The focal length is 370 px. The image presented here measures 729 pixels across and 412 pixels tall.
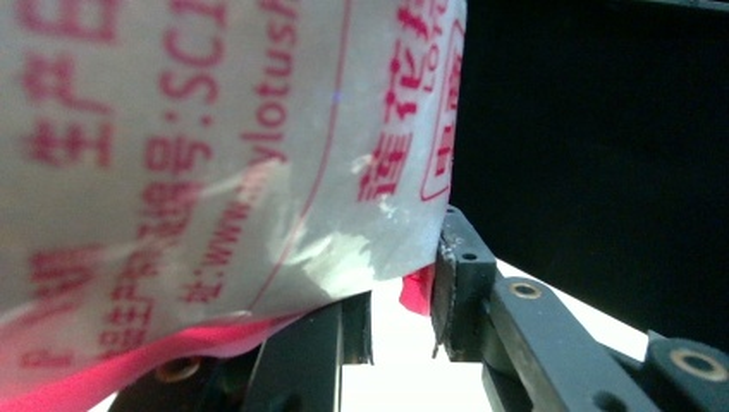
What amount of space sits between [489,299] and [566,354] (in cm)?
2.3

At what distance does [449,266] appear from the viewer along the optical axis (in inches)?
3.08

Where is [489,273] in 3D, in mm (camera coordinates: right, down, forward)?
(26, 14, 77)

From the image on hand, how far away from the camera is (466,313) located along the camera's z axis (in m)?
0.08

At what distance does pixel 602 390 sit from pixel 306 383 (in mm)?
39

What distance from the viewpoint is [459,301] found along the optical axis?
0.08 m

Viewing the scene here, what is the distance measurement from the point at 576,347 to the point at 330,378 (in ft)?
0.12

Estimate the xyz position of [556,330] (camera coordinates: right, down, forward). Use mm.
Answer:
(32, 21, 62)

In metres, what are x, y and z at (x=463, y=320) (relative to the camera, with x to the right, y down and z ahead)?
(0.021, 0.024, 0.080)

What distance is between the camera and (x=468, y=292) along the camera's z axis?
0.08 m

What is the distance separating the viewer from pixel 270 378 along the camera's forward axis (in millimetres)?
52

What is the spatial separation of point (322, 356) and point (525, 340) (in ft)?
0.11

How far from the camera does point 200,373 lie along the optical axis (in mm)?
54

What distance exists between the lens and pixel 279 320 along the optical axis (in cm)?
6.1

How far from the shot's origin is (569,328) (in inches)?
2.43

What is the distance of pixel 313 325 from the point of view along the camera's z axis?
0.06 metres
